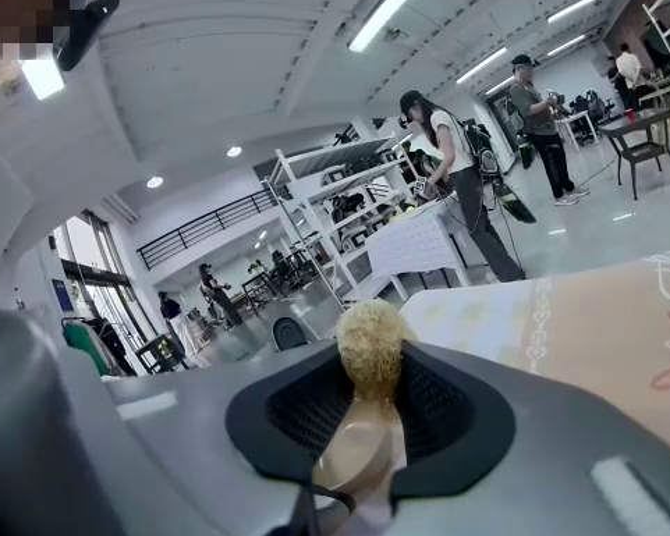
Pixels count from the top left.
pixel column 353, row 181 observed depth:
242.4 centimetres
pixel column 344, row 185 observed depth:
244.5 centimetres
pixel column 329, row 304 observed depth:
262.4 centimetres
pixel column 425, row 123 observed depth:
110.6 centimetres
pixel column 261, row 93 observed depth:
205.1 centimetres
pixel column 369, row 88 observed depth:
281.5 centimetres
